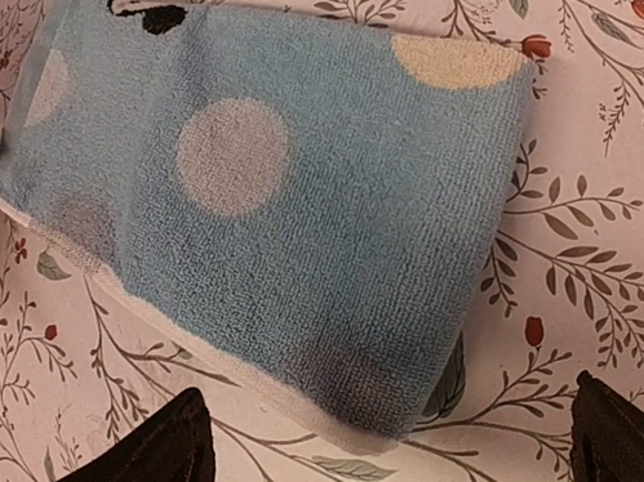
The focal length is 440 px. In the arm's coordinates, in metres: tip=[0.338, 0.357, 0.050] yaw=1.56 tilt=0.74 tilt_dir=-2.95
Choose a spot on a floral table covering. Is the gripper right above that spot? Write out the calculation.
Floral table covering: pixel (640, 268)
Where the gripper would land: (408, 394)
Offset right in the picture ≈ 0.077 m
Offset up in the picture ≈ 0.032 m
Picture right, in the arm's axes = (cos(yaw), sin(yaw)) = (cos(1.56), sin(1.56)) = (0.011, 1.000)
Picture up, in the arm's axes = (-sin(yaw), cos(yaw)) = (-1.000, 0.011)
Move = offset right × picture right + offset up × picture up = 0.077 × (0.011, 1.000) + 0.032 × (-1.000, 0.011) = (-0.031, 0.077) m
Target = tip + move = (0.338, 0.357) + (-0.031, 0.077) = (0.307, 0.434) m
Length of the move = √((-0.031)² + 0.077²) = 0.083 m
Lined up (within 0.02 m)? 0.083 ≥ 0.02, so no
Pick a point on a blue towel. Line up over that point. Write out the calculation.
Blue towel: pixel (279, 182)
Where the gripper would land: (408, 394)
Offset right in the picture ≈ -0.040 m
Offset up in the picture ≈ 0.066 m
Picture right, in the arm's axes = (cos(yaw), sin(yaw)) = (cos(1.56), sin(1.56)) = (0.011, 1.000)
Picture up, in the arm's axes = (-sin(yaw), cos(yaw)) = (-1.000, 0.011)
Move = offset right × picture right + offset up × picture up = -0.040 × (0.011, 1.000) + 0.066 × (-1.000, 0.011) = (-0.066, -0.039) m
Target = tip + move = (0.338, 0.357) + (-0.066, -0.039) = (0.272, 0.318) m
Length of the move = √((-0.066)² + (-0.039)²) = 0.077 m
Lined up before moving (within 0.02 m)? 0.077 ≥ 0.02, so no
